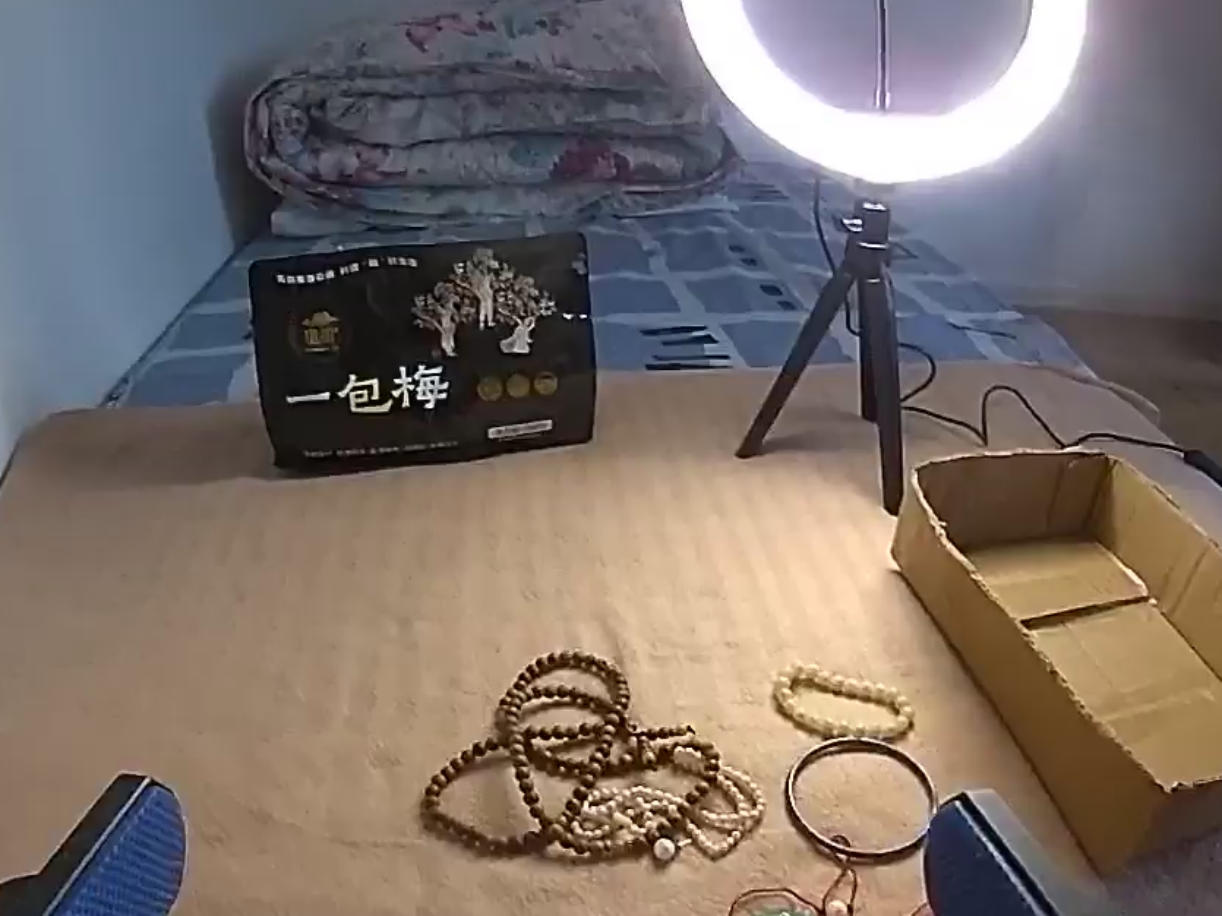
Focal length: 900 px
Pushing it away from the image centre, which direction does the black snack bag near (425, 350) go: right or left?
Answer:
left
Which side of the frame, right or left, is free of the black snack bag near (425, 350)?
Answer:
right
